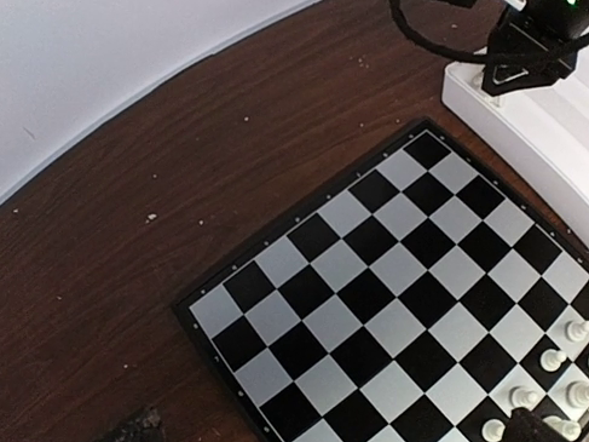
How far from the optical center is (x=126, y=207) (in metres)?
0.391

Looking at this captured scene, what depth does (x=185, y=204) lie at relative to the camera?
0.378 metres

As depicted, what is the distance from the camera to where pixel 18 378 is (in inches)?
12.72

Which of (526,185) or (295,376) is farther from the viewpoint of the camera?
(526,185)

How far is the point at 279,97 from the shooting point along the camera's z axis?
42.2 cm

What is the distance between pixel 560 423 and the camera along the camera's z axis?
0.647 feet

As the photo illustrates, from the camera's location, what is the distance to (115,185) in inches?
16.08

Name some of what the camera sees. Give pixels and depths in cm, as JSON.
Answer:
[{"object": "board", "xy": [404, 286], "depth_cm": 28.6}]

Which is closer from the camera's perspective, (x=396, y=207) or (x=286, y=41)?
(x=396, y=207)

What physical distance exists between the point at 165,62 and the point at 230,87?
0.118m

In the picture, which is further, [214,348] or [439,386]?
[214,348]

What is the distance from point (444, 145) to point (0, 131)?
508mm

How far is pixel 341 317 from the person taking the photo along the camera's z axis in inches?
11.18

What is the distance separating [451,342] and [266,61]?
0.366 metres

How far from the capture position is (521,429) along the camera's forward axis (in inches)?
3.05

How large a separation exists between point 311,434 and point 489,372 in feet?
0.423

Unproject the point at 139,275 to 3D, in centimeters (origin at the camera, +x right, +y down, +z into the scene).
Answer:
(-14.1, 4.9, 35.0)

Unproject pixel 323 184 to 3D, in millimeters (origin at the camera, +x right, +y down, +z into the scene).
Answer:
(26, -32, 358)
